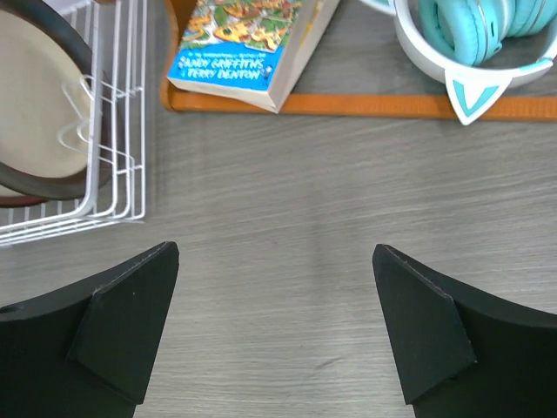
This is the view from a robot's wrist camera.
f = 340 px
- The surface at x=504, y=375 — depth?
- Estimated at 2.5 in.
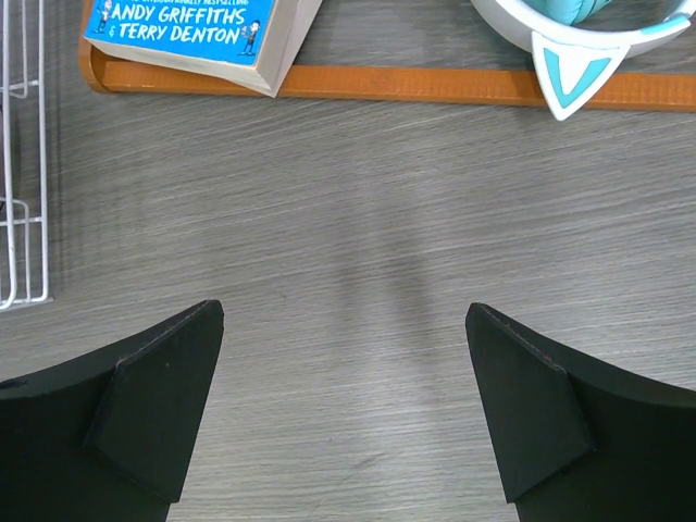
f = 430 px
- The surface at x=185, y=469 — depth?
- Estimated at 4.7 in.
